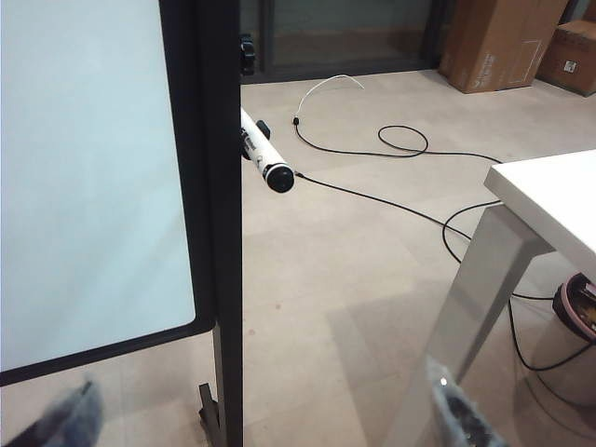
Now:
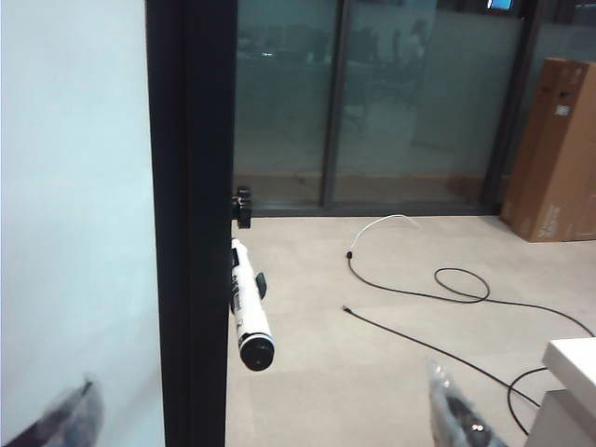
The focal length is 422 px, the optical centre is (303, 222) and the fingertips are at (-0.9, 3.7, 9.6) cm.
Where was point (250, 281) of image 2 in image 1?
[254, 127]
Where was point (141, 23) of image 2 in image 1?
out of view
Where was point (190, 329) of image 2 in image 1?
[210, 172]
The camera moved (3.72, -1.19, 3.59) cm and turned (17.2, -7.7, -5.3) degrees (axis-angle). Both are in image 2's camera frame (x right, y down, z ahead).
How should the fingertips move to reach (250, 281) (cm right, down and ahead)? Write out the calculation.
In image 1: (254, 127)
Lens distortion: small
Without the rotation = (254, 127) rotated by (-17.2, 7.7, 5.3) degrees = (315, 254)
Parallax in x = 315 − 250 = 65 px
Pixels from centre = 315 − 303 = 12 px
Depth = (focal length × move right − pixels from centre × move ahead) ÷ parallax = (422 × 3.72 − 12 × 3.59) ÷ 65 = (1569.84 − 43.08) ÷ 65 = 1526.76 ÷ 65 = 23.5 cm
Right of the camera = (x − centre x) × depth ÷ focal length = (250 − 303) × 23.5 ÷ 422 = -3.0 cm
Down from the camera = (y − centre y) × depth ÷ focal length = (281 − 222) × 23.5 ÷ 422 = 3.3 cm
Offset = (right, down, depth) − fingertips = (-3.0, 3.3, 23.5) − (-0.9, 3.7, 9.6) = (-2.1, -0.4, 13.9) cm
If I closed now, would that point be between the fingertips? no
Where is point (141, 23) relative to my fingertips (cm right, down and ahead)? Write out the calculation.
In image 1: out of view, so can't triangulate
Estimated depth ≈ 17.4 cm
Right of the camera = (x − centre x) × depth ÷ focal length = (141 − 303) × 17.4 ÷ 422 = -6.7 cm
Down from the camera = (y − centre y) × depth ÷ focal length = (23 − 222) × 17.4 ÷ 422 = -8.2 cm
Offset = (right, down, depth) − fingertips = (-6.7, -8.2, 17.4) − (-0.9, 3.7, 9.6) = (-5.8, -11.9, 7.8) cm
If I closed now, would that point be between the fingertips? no
